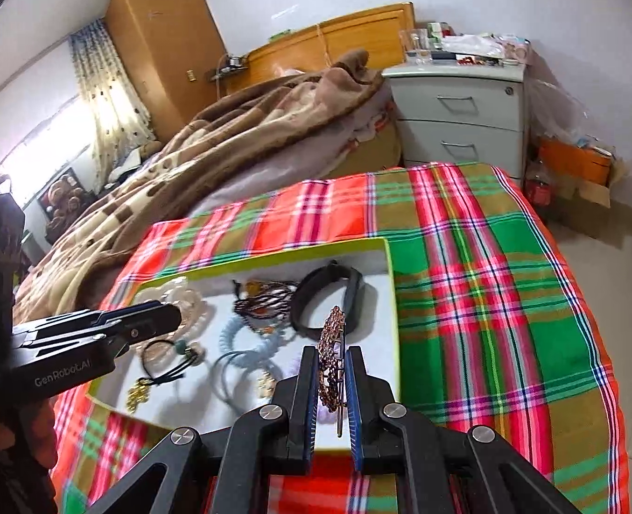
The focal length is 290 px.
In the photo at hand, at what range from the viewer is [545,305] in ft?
0.515

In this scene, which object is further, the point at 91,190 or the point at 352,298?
the point at 91,190

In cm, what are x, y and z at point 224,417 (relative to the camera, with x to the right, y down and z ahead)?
(-6.7, 11.2, 17.4)

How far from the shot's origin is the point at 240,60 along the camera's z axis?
1539 millimetres

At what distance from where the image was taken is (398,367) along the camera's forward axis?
0.136 meters

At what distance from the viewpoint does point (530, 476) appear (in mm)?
36

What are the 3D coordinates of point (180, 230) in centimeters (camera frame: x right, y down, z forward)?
(-22.0, -4.7, 43.1)

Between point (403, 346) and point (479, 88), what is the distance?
0.725 m

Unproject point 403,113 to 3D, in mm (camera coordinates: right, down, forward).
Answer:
(257, -440, 765)

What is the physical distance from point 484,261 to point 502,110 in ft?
2.059

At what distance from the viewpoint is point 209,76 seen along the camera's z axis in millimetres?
1694

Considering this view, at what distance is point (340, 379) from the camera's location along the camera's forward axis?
107 millimetres

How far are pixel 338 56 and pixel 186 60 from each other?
1.185 metres

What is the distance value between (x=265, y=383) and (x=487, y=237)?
0.715 ft

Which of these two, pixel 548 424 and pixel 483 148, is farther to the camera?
pixel 483 148

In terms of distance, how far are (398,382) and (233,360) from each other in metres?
0.133

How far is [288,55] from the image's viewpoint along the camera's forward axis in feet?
4.320

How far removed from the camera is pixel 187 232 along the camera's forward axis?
1.336 ft

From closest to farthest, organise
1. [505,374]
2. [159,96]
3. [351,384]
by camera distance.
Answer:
[351,384] < [505,374] < [159,96]

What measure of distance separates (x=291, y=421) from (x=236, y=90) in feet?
7.161

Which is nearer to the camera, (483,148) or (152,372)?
(152,372)

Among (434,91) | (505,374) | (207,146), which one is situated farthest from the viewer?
(207,146)

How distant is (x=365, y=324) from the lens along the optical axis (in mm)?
199
